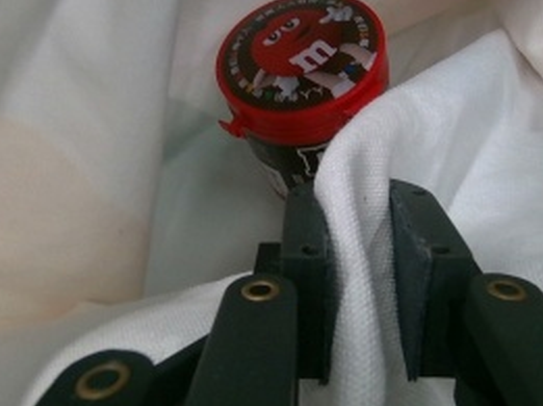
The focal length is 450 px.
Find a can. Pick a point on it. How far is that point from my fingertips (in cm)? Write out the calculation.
Where the fingertips would meet: pixel (346, 223), depth ≈ 11.4 cm
Can: pixel (302, 71), depth ≈ 15.6 cm
Forward = object depth − fingertip depth = 15.6 − 11.4 = 4.2 cm
Right of the fingertips ≈ -1.2 cm
Down from the fingertips ≈ -5.0 cm
Total distance = √(forward² + right² + down²) = √(4.2² + (-1.2)² + (-5.0)²) = 6.6 cm
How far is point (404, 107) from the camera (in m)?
0.117
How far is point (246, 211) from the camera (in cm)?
22.1
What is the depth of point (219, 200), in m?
0.226
